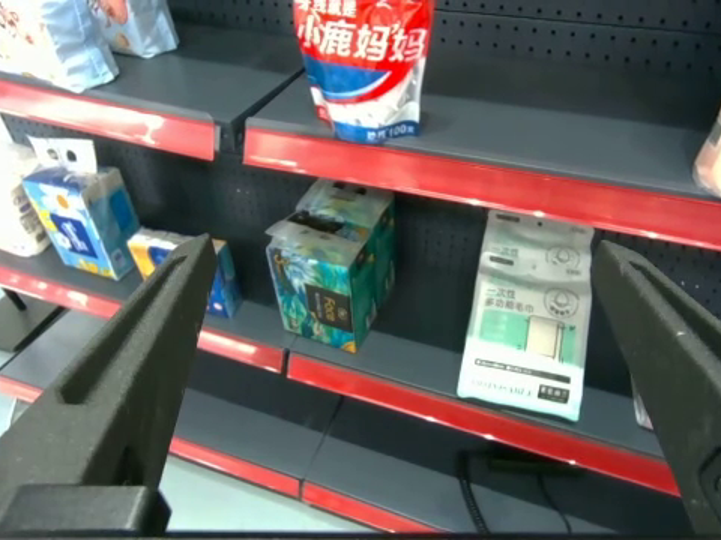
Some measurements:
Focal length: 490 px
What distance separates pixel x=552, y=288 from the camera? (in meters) Approximately 0.717 m.
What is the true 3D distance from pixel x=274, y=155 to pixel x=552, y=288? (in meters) Approximately 0.447 m.
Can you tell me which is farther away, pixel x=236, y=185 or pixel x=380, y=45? Pixel x=236, y=185.
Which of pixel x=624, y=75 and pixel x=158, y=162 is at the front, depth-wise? Pixel x=624, y=75.
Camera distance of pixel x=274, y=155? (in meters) Approximately 0.522 m.
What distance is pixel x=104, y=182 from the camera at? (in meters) Approximately 0.807 m.
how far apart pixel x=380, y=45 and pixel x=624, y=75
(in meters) Approximately 0.352 m.
